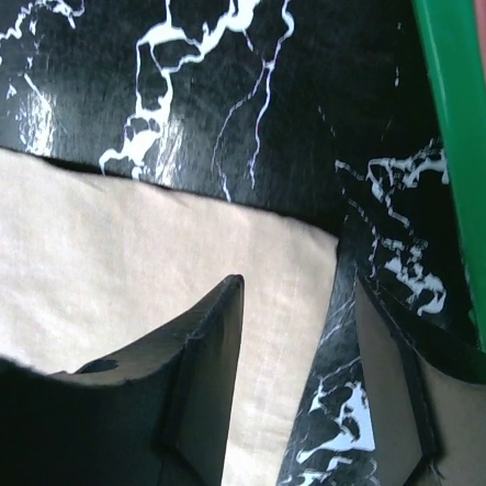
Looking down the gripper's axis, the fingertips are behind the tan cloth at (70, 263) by 4 cm.
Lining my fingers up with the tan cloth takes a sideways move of 11 cm to the left.
